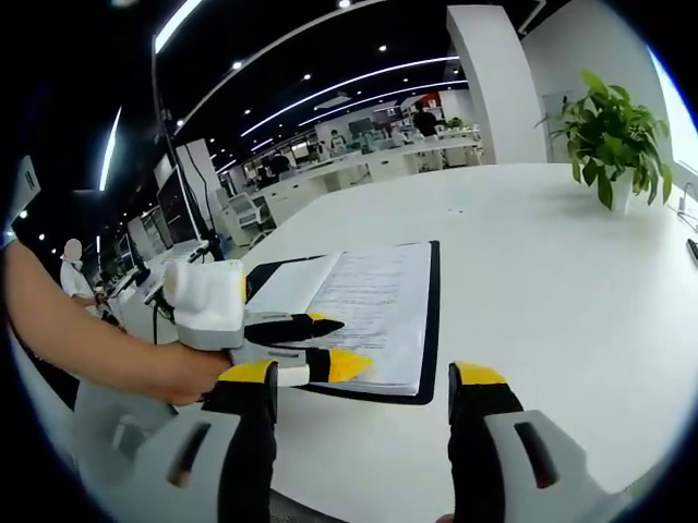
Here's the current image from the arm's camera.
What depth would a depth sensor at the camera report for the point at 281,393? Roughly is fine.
approximately 237 millimetres
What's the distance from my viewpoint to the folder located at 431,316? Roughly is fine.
approximately 273 millimetres
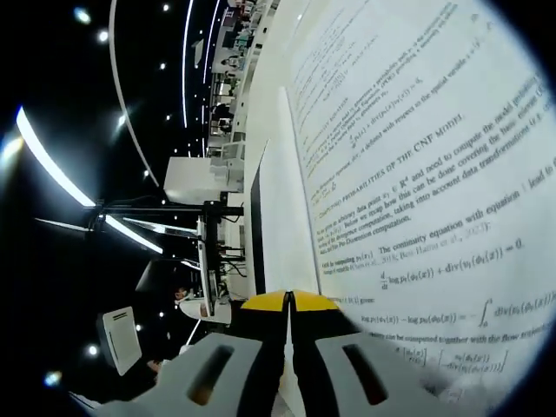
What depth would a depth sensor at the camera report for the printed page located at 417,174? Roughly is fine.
approximately 45 millimetres
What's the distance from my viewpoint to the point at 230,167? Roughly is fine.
approximately 3451 millimetres
